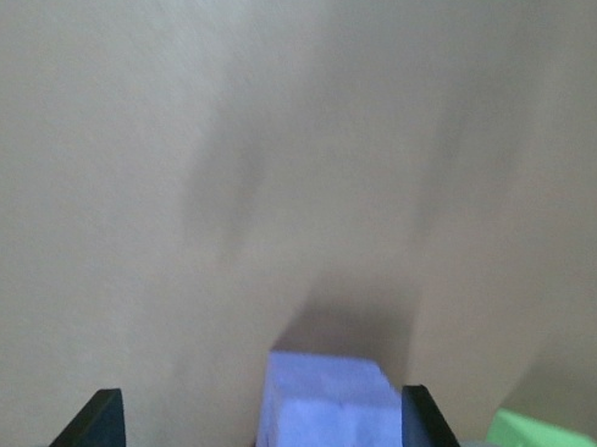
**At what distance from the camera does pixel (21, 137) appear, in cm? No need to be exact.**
About 22 cm.

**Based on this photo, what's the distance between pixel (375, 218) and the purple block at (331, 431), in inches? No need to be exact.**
Somewhere around 4 in.

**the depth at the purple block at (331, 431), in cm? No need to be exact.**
It's roughly 20 cm from the lens.

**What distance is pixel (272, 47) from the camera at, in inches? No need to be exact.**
9 in.

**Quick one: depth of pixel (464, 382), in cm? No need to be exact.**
Its depth is about 27 cm.

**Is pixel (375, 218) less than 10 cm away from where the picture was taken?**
no

